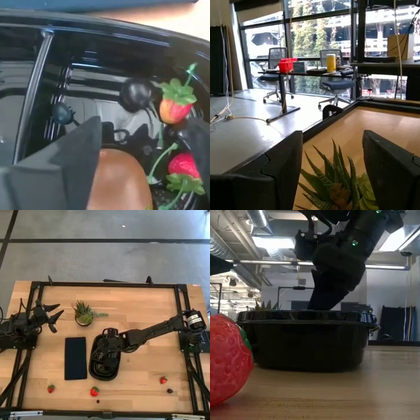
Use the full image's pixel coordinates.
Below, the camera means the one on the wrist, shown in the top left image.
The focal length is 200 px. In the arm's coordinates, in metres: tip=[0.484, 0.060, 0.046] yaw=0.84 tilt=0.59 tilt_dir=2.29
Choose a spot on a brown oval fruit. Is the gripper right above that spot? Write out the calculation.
Brown oval fruit: pixel (118, 182)
Where the gripper would land: (133, 136)
Offset right in the image ≈ -0.012 m
Offset up in the image ≈ -0.026 m
Image right, in the arm's axes = (cos(yaw), sin(yaw)) = (cos(0.84), sin(0.84)) = (0.667, 0.745)
Image up, in the arm's axes = (-sin(yaw), cos(yaw)) = (-0.745, 0.667)
Move = offset right · image right + offset up · image up = -0.012 · (0.667, 0.745) + (-0.026) · (-0.745, 0.667) = (0.011, -0.026) m
Target = tip + move = (0.484, 0.060) + (0.011, -0.026) = (0.495, 0.034) m
Distance to move = √(0.011² + (-0.026)²) = 0.028 m
Lined up (within 0.02 m)? 0.028 ≥ 0.02, so no
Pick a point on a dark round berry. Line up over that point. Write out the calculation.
Dark round berry: pixel (136, 94)
Where the gripper would land: (133, 136)
Offset right in the image ≈ 0.001 m
Offset up in the image ≈ 0.028 m
Image right, in the arm's axes = (cos(yaw), sin(yaw)) = (cos(0.84), sin(0.84)) = (0.667, 0.745)
Image up, in the arm's axes = (-sin(yaw), cos(yaw)) = (-0.745, 0.667)
Move = offset right · image right + offset up · image up = 0.001 · (0.667, 0.745) + 0.028 · (-0.745, 0.667) = (-0.020, 0.019) m
Target = tip + move = (0.484, 0.060) + (-0.020, 0.019) = (0.464, 0.079) m
Distance to move = √((-0.020)² + 0.019²) = 0.028 m
Already lined up (within 0.02 m)? 0.028 ≥ 0.02, so no
